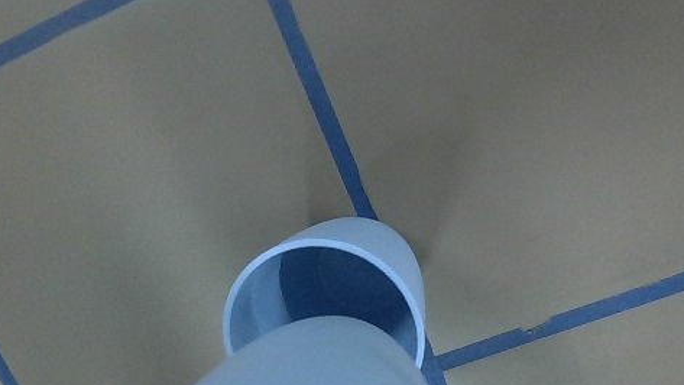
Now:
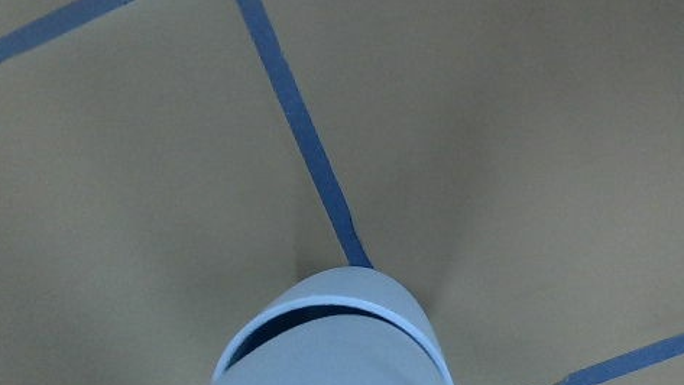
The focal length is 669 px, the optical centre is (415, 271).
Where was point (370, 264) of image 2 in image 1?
[374, 213]
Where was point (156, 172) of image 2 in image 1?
[192, 132]
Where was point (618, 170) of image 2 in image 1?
[596, 134]
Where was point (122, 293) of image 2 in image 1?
[162, 237]
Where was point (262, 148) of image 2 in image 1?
[282, 111]
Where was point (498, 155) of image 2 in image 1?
[488, 120]
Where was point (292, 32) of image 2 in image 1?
[309, 9]
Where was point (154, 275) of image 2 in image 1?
[189, 222]
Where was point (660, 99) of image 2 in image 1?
[634, 70]
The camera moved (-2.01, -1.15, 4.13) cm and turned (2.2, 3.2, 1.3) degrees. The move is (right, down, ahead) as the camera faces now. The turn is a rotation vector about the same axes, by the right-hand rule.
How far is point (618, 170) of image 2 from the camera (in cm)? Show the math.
Match in image 1: (596, 134)
Lens distortion: small
Corrected for the turn = (596, 134) rotated by (-2.2, -3.2, -1.3) degrees = (553, 159)
Shift in x = 553 - 618 = -65 px
Pixels from centre = 553 - 415 = 138 px
Depth = (focal length · move right - pixels from centre · move ahead) / shift = (669 · (-2.01) - 138 · 4.13) / (-65) = (-1344.69 - 569.94) / (-65) = -1914.63 / (-65) = 29.5 cm
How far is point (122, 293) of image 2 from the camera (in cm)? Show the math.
Match in image 1: (162, 237)
Lens distortion: small
Corrected for the turn = (162, 237) rotated by (-2.2, -3.2, -1.3) degrees = (118, 269)
Shift in y = 269 - 293 = -24 px
Pixels from centre = 269 - 271 = -2 px
Depth = (focal length · move down - pixels from centre · move ahead) / shift = (669 · (-1.15) - (-2) · 4.13) / (-24) = (-769.35 - (-8.26)) / (-24) = -761.09 / (-24) = 31.7 cm
